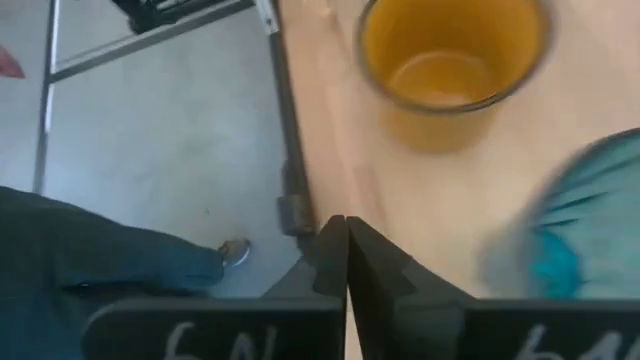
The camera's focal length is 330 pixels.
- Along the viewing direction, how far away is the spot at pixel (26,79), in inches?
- About 79.5 in.
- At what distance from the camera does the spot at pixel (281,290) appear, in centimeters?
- About 6.1 cm.
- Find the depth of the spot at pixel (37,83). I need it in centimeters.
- About 197.9 cm.
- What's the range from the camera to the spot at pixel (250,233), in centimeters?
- About 132.3 cm.
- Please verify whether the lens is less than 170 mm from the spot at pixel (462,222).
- No.
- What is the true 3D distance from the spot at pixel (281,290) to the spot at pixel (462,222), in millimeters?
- About 380 mm.
